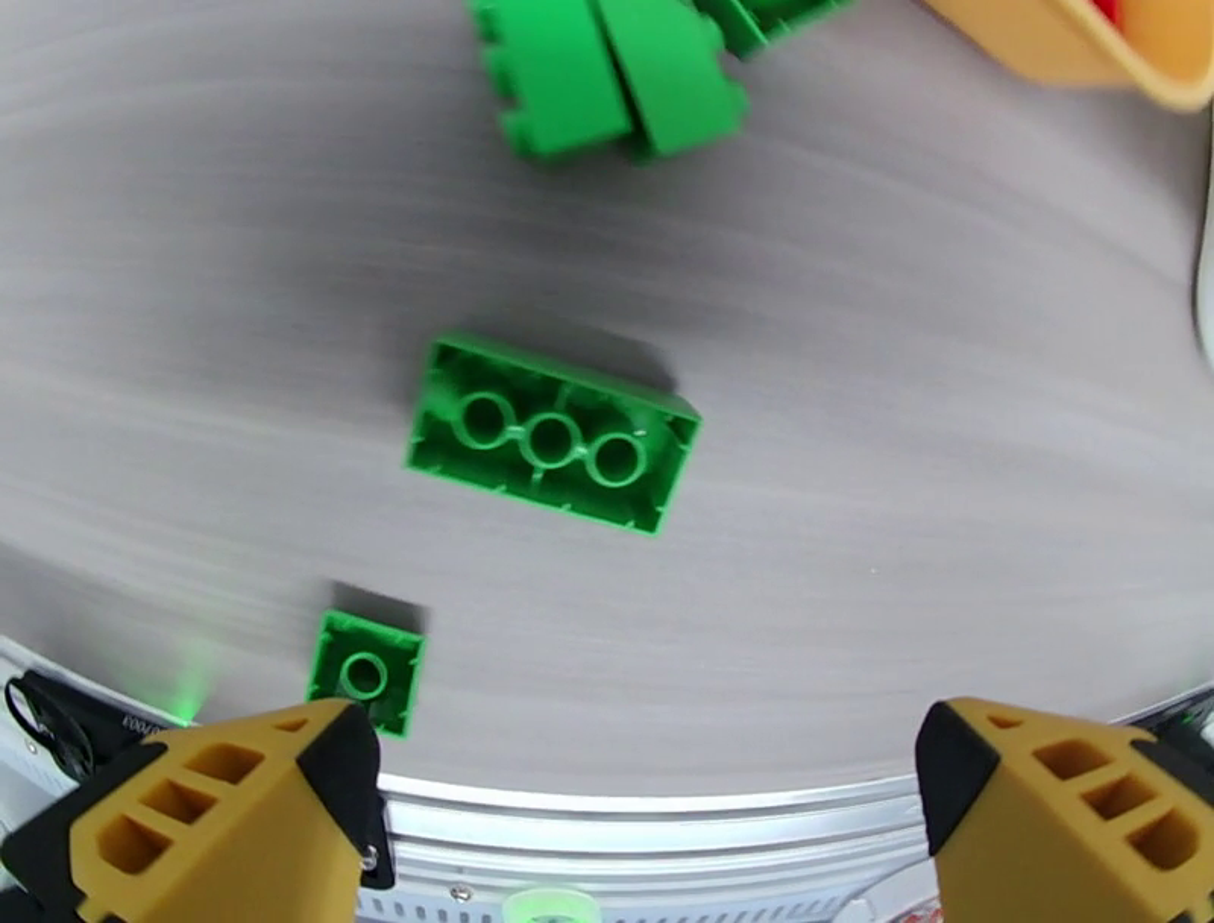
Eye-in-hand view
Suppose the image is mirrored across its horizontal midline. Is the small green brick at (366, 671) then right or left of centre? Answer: left
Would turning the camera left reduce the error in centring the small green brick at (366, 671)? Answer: yes
